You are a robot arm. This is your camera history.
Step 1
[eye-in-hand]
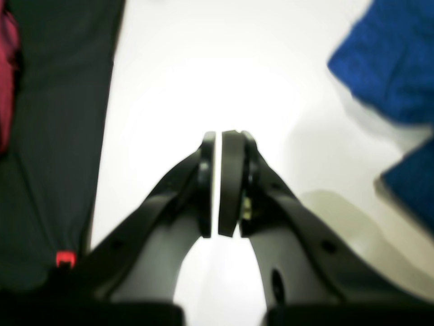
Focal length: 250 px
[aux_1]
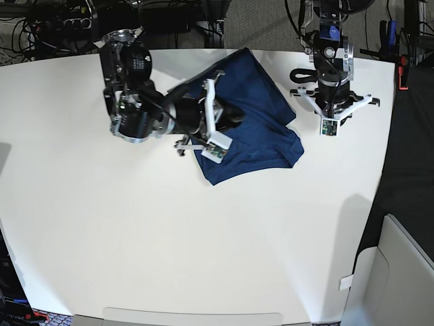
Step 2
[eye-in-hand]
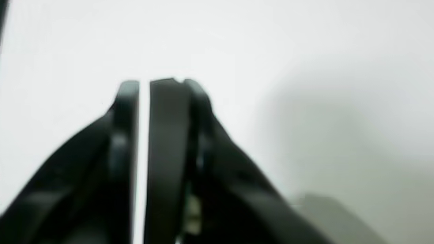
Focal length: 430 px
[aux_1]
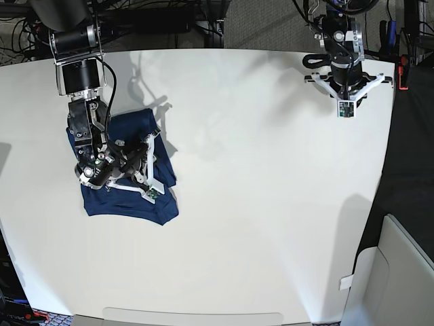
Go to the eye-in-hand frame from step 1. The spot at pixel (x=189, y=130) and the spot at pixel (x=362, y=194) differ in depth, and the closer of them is the spot at pixel (x=362, y=194).
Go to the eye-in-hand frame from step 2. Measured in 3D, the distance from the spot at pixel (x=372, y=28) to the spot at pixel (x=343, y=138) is 46 mm.
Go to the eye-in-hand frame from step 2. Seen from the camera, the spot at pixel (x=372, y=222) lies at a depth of 170 mm.
